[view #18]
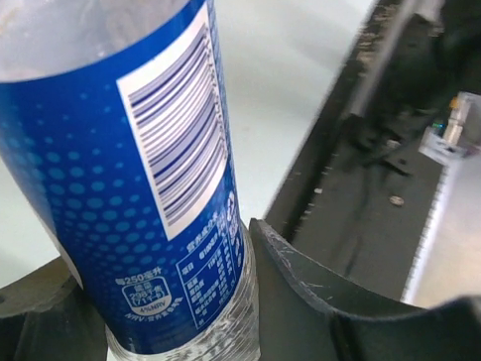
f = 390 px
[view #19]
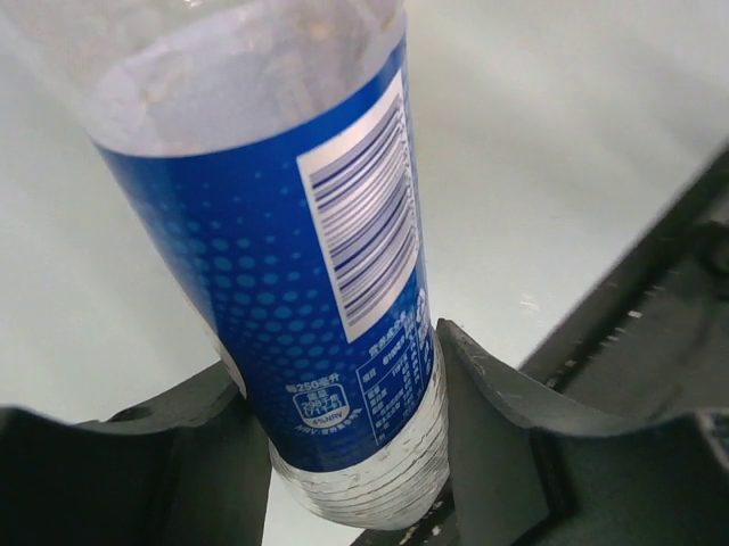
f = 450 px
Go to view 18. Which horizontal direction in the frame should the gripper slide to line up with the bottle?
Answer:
left
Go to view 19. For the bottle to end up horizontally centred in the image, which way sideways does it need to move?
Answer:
right
